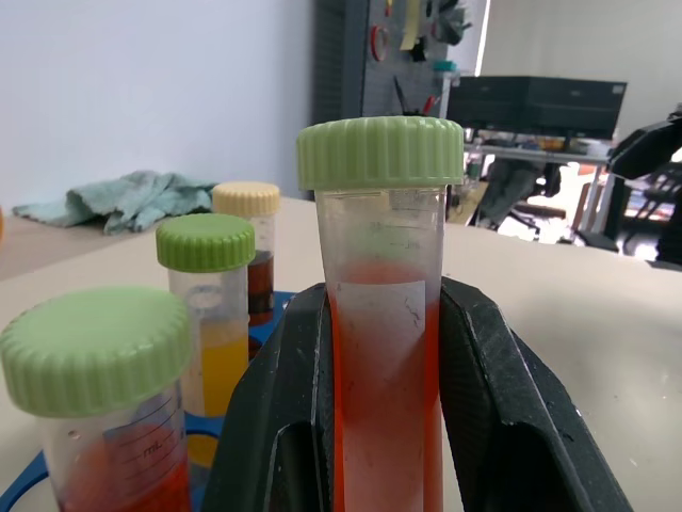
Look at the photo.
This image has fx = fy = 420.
Q1. closer to camera: the red test tube at 383,320 or the surface at 222,235?
a) the surface at 222,235
b) the red test tube at 383,320
A1. b

Q2. What's the camera's distance to the surface at 184,442?
a) 205 mm
b) 107 mm
A2. b

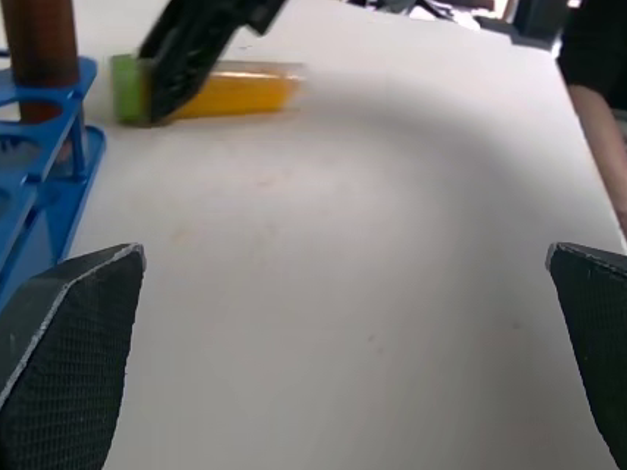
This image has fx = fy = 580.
Q3. closer to camera: the yellow tube at 241,91 or the surface at 441,218?
a) the surface at 441,218
b) the yellow tube at 241,91
A3. a

Q4. What's the camera's distance to the surface at 470,213?
a) 149 mm
b) 77 mm
c) 290 mm
A4. c

